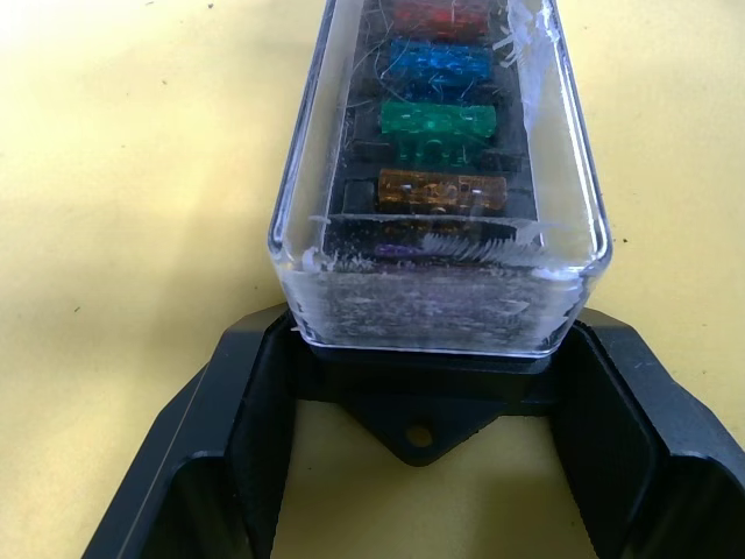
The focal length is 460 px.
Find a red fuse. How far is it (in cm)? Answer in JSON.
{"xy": [461, 20], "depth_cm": 9.5}
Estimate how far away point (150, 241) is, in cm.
11.2
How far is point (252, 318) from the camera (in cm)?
7.8
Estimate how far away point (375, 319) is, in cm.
6.5
